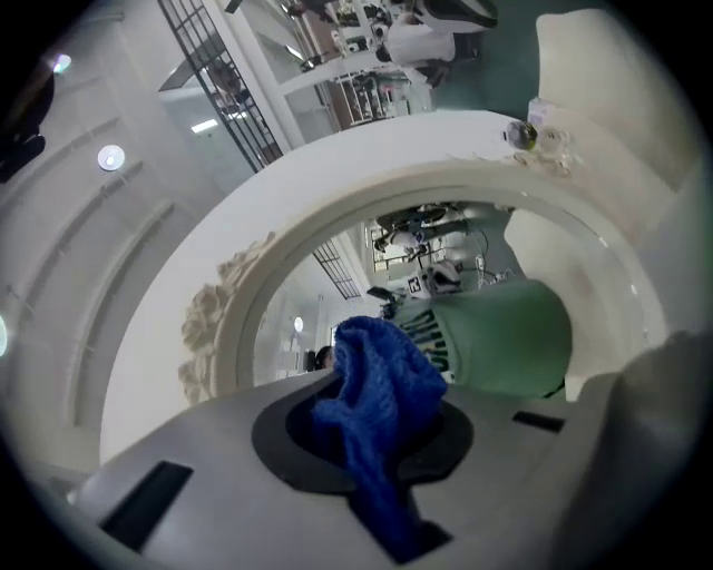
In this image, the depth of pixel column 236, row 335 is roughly 19.0 cm.
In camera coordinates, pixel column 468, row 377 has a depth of 39.6 cm.
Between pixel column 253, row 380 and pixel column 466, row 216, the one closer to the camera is pixel column 253, row 380.
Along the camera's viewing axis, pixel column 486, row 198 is 24.4 cm out.
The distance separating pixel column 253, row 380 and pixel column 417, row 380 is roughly 22.1 cm.
